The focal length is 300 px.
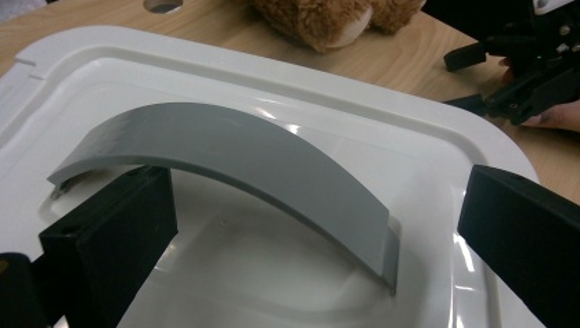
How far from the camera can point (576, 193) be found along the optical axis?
0.937ft

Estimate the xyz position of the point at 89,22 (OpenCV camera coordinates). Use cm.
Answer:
(-24.3, -17.1, 35.8)

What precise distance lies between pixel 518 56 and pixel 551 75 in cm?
5.8

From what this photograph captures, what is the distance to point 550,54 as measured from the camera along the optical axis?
0.26 m

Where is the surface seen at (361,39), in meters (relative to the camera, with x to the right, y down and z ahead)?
(0.090, -0.157, 0.376)

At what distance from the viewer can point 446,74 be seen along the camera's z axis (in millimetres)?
354

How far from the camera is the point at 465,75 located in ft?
1.17

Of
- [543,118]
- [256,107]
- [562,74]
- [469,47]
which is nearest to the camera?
[256,107]

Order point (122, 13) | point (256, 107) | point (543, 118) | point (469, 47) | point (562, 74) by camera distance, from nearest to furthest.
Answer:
point (256, 107) < point (562, 74) < point (543, 118) < point (469, 47) < point (122, 13)

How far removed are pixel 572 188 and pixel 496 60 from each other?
0.578 feet

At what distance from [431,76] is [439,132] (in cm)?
20.2

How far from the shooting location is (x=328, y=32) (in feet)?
0.83

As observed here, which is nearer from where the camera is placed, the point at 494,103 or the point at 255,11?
the point at 494,103

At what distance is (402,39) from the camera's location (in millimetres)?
382

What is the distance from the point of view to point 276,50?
354 mm

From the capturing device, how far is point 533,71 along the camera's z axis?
0.874ft

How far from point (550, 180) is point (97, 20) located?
20.83 inches

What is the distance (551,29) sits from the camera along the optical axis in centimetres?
24.9

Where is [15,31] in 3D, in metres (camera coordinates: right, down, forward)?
(-0.315, -0.153, 0.340)

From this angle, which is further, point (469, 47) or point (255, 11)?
point (255, 11)

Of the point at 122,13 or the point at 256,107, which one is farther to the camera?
the point at 122,13

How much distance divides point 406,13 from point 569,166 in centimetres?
23.5

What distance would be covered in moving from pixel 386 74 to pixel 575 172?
21.1 centimetres
